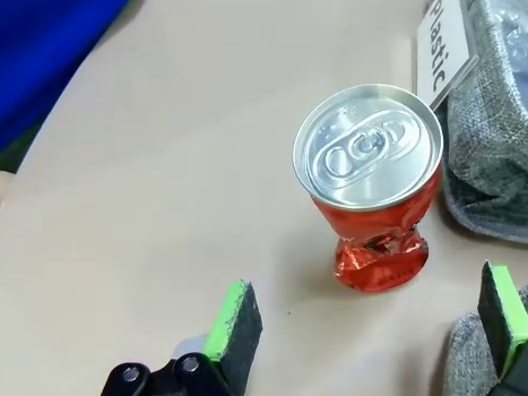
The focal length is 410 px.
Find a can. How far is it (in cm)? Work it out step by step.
Location: (369, 145)
Edge pixels: (319, 208), (440, 160)
Span in pixels = sqrt((440 - 319)^2 + (208 - 160)^2) = 130 px
True span ≈ 4.3 cm
Depth = focal length * true span / span in pixels = 410 * 4.3 / 130 = 13.6 cm
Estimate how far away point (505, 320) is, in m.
0.099
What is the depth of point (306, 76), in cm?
32.4
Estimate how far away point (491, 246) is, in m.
0.245
